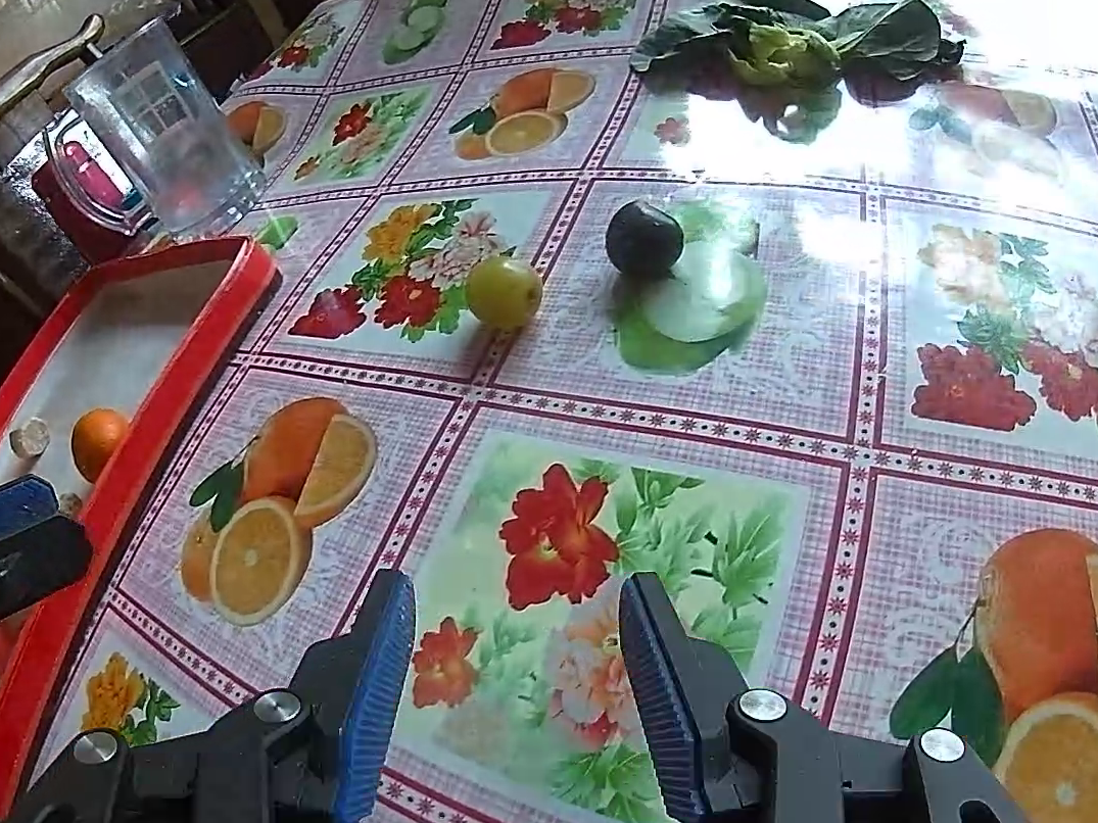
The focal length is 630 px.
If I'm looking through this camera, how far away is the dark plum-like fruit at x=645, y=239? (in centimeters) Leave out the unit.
20.2

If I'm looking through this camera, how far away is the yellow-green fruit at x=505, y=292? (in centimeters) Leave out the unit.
20.8

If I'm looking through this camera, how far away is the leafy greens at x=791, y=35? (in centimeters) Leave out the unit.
23.7

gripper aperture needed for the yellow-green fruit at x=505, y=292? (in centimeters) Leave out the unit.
2.7

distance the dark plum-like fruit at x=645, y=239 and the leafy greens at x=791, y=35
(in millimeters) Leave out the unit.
157

